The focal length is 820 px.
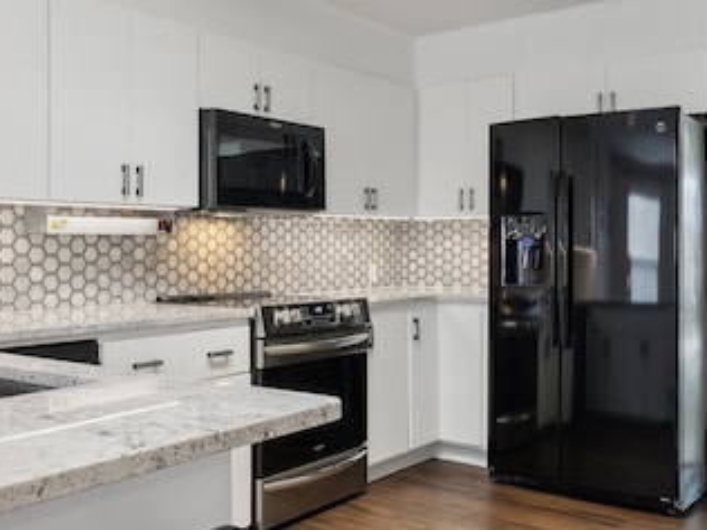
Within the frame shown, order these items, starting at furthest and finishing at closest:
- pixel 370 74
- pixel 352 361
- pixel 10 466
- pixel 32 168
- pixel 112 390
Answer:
1. pixel 370 74
2. pixel 352 361
3. pixel 32 168
4. pixel 112 390
5. pixel 10 466

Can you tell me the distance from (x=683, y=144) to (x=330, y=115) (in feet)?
5.50

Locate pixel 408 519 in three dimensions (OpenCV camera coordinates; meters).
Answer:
(0.24, 1.11, 3.62)

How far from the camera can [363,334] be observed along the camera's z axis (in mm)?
3900

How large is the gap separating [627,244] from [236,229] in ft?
6.02

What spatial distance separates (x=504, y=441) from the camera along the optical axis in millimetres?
4147

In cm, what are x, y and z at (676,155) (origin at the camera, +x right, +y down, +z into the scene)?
(141, -48, 361)

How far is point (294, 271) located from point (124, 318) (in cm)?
159

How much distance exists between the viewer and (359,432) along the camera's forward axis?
392 centimetres

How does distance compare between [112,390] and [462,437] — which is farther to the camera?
[462,437]

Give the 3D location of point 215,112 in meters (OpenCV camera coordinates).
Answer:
(-0.58, -0.64, 3.44)

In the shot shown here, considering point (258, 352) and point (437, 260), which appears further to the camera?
point (437, 260)

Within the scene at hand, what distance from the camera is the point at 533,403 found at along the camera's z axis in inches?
159

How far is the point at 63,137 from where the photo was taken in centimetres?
294

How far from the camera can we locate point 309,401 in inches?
51.5

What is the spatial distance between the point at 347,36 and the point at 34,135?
2099mm

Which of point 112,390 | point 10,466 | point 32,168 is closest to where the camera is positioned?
point 10,466

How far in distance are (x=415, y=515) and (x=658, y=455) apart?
43.7 inches

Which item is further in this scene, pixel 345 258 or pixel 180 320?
pixel 345 258

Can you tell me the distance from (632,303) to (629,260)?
0.63ft

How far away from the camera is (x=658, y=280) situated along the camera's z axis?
12.0ft

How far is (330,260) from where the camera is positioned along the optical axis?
15.1 ft

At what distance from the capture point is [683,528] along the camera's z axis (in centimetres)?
352
